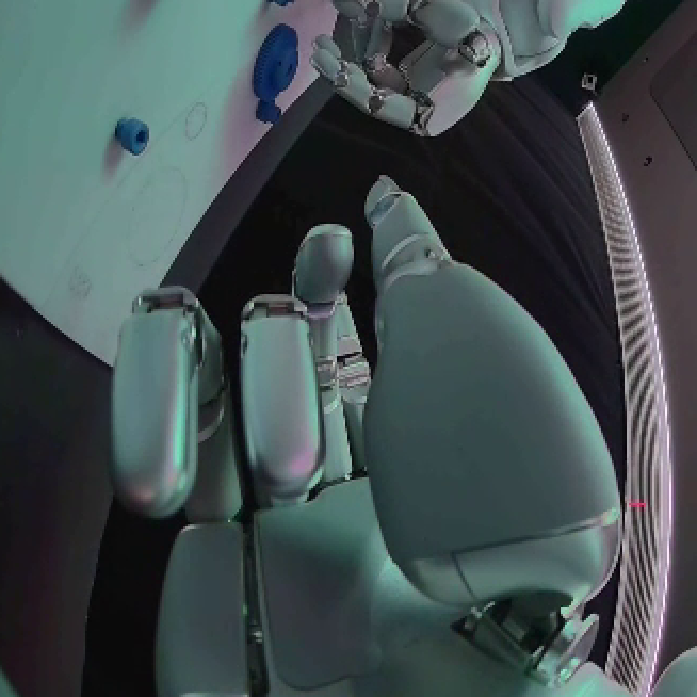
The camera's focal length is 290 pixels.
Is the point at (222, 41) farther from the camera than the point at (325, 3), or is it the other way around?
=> The point at (325, 3)
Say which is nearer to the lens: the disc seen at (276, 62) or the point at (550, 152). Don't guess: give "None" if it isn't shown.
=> The disc seen at (276, 62)
